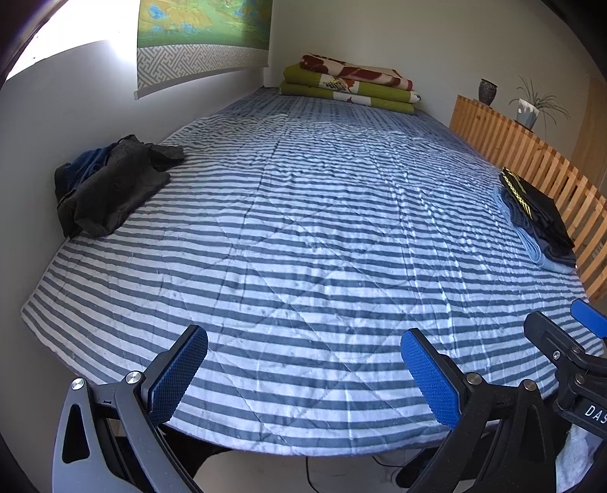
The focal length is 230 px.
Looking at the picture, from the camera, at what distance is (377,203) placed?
0.430m

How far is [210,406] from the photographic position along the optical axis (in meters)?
0.192

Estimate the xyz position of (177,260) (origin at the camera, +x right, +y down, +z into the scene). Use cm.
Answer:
(-18.8, 0.3, 31.7)

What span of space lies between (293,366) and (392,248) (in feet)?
0.767

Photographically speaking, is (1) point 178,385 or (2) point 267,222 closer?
(1) point 178,385

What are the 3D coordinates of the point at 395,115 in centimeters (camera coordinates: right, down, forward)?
(54.6, -83.5, 109.6)

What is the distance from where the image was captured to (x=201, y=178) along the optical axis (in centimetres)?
47.7

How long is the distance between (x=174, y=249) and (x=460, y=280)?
45.7 centimetres

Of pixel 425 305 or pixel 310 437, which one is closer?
pixel 310 437

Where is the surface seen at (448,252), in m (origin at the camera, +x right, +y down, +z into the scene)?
(0.256, -0.010, 0.350)

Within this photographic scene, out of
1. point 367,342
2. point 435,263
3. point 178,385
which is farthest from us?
point 435,263

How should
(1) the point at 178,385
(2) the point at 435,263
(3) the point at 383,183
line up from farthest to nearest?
(3) the point at 383,183
(2) the point at 435,263
(1) the point at 178,385

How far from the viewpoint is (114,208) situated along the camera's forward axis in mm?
377

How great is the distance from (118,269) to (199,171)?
308 millimetres

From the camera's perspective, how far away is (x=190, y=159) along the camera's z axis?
546 millimetres

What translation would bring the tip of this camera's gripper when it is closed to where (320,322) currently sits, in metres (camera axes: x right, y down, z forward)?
(0.022, 0.041, 0.135)

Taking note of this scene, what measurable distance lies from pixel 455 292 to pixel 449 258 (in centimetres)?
7.1

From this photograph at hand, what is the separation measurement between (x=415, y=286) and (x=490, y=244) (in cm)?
25.5

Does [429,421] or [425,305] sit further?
[425,305]

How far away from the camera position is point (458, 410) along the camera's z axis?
2.13 inches

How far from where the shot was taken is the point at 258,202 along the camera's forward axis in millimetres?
415

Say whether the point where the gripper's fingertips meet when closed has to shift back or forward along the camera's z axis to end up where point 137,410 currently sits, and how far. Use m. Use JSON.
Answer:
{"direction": "back", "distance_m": 0.083}

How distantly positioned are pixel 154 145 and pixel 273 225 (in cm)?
45.6

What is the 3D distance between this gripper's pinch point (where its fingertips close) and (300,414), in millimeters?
135

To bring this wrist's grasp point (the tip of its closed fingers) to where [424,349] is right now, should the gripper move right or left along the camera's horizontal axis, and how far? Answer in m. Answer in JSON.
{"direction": "right", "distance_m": 0.054}

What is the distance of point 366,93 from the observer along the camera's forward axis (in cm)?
116.8

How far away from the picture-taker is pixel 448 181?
541mm
